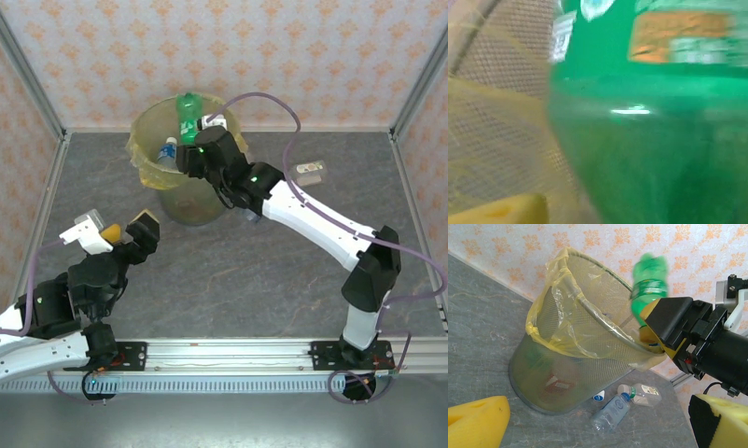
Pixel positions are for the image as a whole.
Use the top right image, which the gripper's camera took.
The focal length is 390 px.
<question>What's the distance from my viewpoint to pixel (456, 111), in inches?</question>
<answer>Approximately 8 inches.</answer>
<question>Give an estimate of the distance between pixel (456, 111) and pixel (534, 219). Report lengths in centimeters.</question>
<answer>~12 centimeters</answer>
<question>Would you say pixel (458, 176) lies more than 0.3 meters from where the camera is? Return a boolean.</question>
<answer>False</answer>
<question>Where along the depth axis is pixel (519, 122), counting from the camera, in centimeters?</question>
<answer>23 centimeters, roughly.</answer>
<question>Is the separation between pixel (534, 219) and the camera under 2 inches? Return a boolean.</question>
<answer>False</answer>
